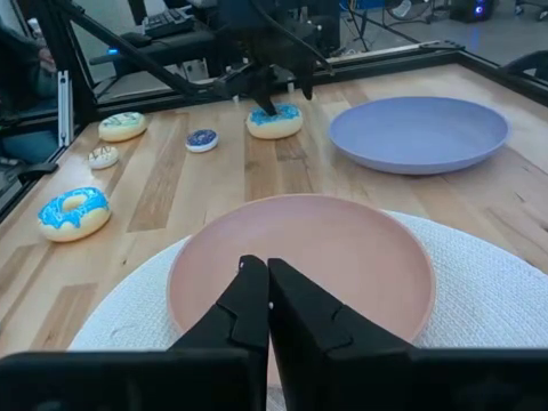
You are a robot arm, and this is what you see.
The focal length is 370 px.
Q: Laying a cloth over one half of the frame, left or right, which half leaves the plate at x=403, y=135 uncovered?
A: Left.
Q: Suppose the image is mirrored across its vertical midline. Is the plate at x=403, y=135 then left or right of centre?
A: Left.
